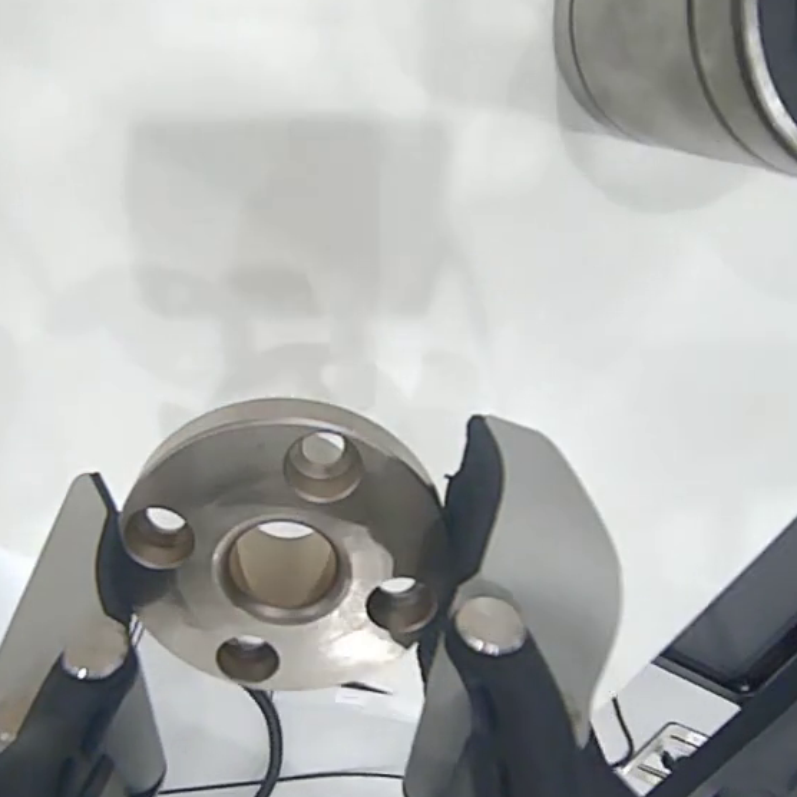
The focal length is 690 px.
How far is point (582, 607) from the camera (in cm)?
9.3
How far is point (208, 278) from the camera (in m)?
0.156
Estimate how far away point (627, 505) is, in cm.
17.9
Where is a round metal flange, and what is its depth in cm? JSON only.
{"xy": [268, 578], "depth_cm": 12.0}
